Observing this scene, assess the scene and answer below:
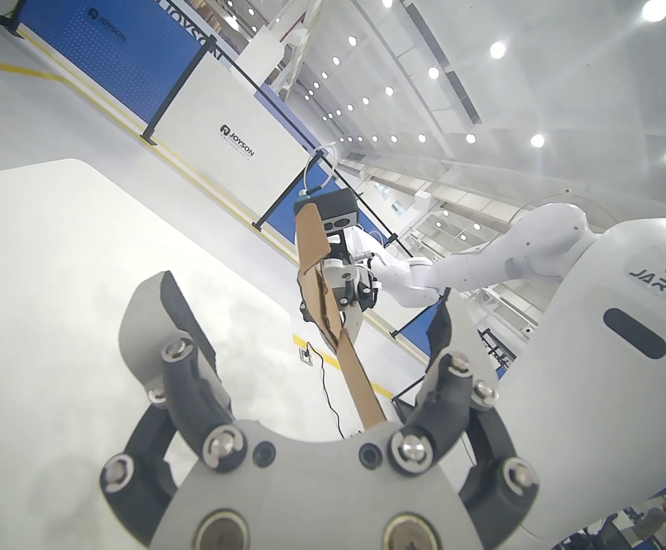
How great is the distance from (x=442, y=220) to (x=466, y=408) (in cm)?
731.8

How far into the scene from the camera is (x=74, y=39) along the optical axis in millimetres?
1930

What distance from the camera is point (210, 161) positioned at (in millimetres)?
2594

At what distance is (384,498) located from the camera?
0.049 m

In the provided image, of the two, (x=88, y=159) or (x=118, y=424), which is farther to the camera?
(x=88, y=159)

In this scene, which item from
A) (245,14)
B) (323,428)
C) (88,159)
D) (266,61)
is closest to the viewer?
(323,428)

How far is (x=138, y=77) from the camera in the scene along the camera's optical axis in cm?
216.8

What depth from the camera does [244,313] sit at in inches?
21.71

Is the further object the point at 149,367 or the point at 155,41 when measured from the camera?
the point at 155,41

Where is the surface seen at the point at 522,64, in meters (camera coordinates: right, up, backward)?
(3.021, 3.184, -3.332)

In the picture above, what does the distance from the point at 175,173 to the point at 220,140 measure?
1.883 ft

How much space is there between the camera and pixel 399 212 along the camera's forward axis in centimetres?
674.8

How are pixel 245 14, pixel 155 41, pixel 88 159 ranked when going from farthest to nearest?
pixel 245 14, pixel 155 41, pixel 88 159

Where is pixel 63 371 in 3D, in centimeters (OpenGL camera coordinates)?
(-25.2, -9.1, -22.8)

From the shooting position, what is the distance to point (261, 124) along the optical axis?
2488 mm

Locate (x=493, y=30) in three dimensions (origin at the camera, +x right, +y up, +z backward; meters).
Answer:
(2.569, 3.638, -3.267)

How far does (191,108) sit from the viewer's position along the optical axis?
7.644 feet

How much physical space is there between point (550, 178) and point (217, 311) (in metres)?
6.266

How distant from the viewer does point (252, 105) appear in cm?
239.3

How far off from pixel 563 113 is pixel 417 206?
11.033 feet

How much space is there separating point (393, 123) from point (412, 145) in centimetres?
75.3

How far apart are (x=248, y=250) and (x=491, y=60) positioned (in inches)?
189.54

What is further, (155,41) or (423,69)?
(423,69)
